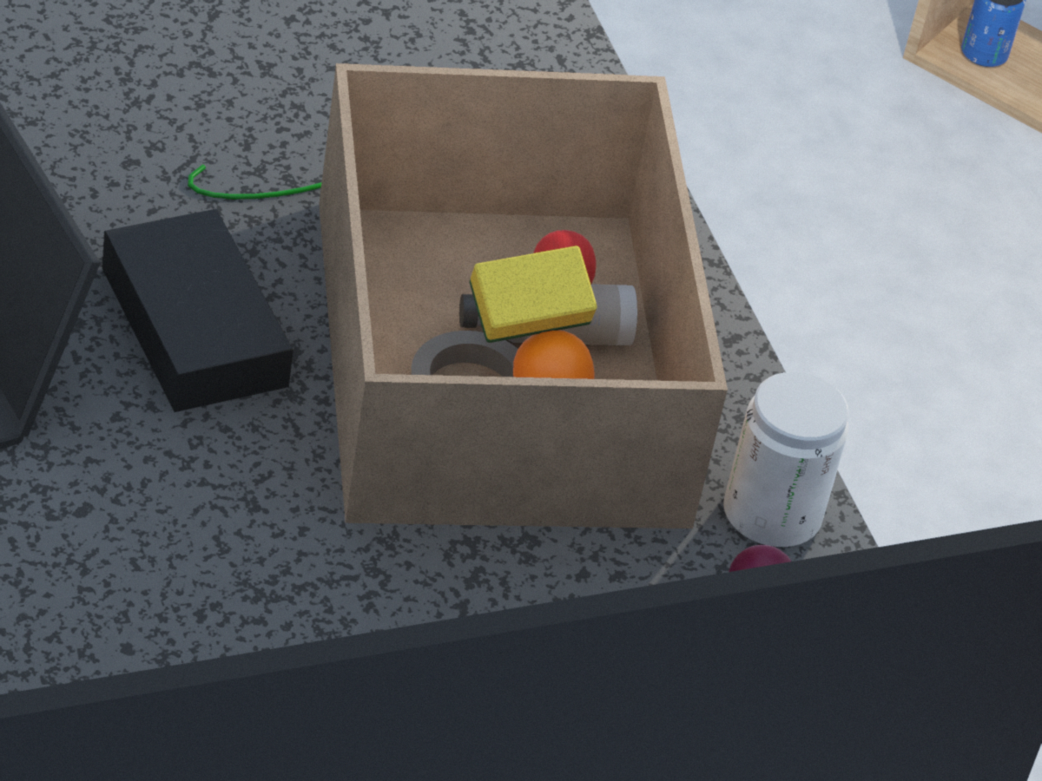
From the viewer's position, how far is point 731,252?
14.097 feet

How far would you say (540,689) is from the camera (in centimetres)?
234.9

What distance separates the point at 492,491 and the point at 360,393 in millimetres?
157

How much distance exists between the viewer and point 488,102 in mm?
2975

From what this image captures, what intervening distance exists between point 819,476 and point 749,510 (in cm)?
7.3

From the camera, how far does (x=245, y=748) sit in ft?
7.500

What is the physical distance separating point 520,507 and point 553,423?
10.4 centimetres

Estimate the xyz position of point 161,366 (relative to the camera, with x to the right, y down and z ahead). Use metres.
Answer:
(-0.311, -0.021, 2.846)

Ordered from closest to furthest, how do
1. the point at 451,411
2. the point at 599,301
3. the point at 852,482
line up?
the point at 451,411
the point at 599,301
the point at 852,482

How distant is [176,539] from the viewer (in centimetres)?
273.9

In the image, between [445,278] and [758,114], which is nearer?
[445,278]

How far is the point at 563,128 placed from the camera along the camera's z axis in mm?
3006

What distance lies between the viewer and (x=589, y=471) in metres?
2.761

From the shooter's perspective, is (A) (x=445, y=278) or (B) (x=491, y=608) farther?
(A) (x=445, y=278)

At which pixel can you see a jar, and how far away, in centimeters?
(787, 459), 274.1 centimeters

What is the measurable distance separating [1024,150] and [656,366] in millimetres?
1708

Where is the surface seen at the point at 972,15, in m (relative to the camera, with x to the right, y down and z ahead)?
(0.629, -0.524, 4.585)

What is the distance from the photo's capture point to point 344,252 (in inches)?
111.55
